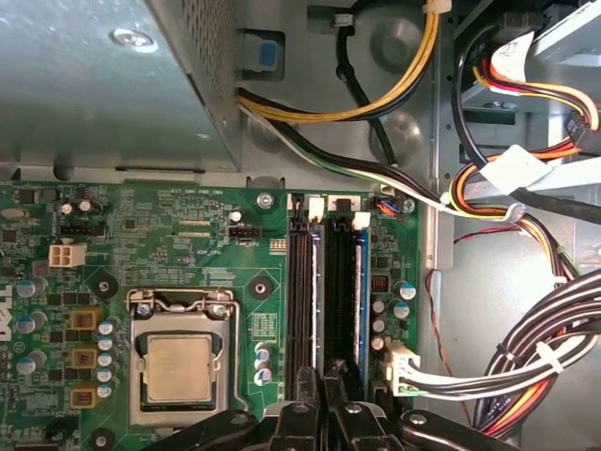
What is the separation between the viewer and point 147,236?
0.594ft

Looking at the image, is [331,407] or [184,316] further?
[184,316]

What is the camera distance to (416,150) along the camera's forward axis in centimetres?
20.3

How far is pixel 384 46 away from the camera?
20.1 cm

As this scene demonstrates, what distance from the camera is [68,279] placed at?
17.7 centimetres

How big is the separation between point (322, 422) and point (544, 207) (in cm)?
10.5

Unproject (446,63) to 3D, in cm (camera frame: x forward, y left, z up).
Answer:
(19.8, -7.9, 9.0)

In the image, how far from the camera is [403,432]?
0.098 m

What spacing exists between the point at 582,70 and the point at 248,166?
0.498ft

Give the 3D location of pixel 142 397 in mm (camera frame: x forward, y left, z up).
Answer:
(177, 75, -80)

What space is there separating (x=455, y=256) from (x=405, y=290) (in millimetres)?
46

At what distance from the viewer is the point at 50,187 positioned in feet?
0.580

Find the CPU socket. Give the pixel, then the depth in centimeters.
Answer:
[177,366], 17.7 centimeters

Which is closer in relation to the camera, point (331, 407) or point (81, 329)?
point (331, 407)

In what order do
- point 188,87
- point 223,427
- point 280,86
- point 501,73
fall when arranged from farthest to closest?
point 280,86, point 501,73, point 223,427, point 188,87

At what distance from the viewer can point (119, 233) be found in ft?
0.590

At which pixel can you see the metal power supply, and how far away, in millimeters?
[93, 85], 75 millimeters

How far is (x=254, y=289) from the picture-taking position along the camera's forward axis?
185 mm

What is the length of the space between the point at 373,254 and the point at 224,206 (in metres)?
0.079
